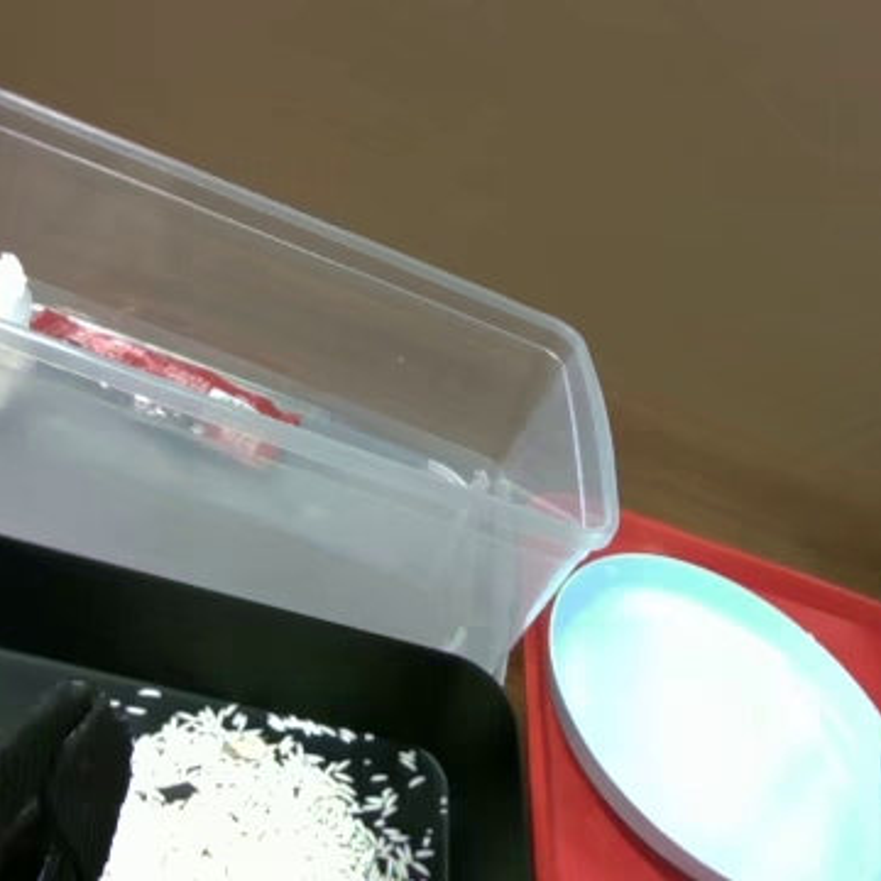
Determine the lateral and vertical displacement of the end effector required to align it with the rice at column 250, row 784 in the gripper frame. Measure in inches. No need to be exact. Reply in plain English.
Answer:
I'd say 3 in to the left and 5 in down.
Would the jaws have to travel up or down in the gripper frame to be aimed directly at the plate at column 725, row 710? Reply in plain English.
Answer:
For pointing at the plate at column 725, row 710, the required vertical shift in the gripper's frame is down.
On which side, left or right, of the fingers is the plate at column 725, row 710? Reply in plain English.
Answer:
Easy: right.
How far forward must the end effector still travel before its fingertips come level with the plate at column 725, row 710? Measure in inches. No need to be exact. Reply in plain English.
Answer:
8 in more.
